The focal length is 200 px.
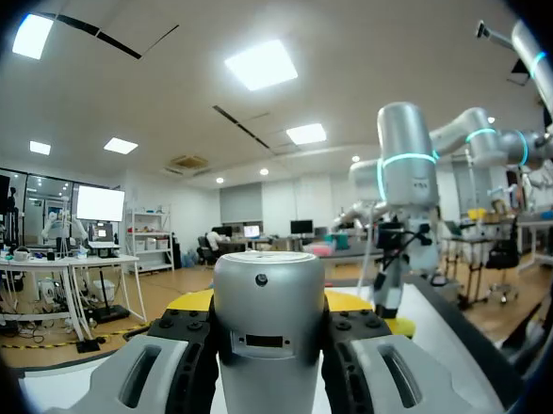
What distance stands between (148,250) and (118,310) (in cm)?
247.4

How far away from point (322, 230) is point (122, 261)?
14.248ft

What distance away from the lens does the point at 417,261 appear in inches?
8.90

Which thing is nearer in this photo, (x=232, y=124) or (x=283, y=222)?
(x=232, y=124)

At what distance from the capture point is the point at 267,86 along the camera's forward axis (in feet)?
6.83

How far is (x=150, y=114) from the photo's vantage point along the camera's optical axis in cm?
220.4

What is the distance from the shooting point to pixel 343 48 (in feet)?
4.71

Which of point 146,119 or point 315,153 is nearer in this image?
point 146,119

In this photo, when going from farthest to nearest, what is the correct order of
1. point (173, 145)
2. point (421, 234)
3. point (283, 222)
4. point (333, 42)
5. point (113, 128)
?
point (283, 222)
point (173, 145)
point (113, 128)
point (333, 42)
point (421, 234)

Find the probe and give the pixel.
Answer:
[268, 342]

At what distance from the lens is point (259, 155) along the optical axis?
4.28m

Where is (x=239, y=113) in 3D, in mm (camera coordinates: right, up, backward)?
(-526, 1353, -2624)

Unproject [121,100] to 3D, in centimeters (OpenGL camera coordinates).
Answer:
(-199.8, 139.1, -172.4)

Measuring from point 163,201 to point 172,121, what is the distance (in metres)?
2.79

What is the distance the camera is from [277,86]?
2094 millimetres

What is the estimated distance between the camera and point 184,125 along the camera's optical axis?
2711 millimetres

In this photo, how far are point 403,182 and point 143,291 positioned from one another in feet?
11.69

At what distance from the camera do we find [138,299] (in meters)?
2.14
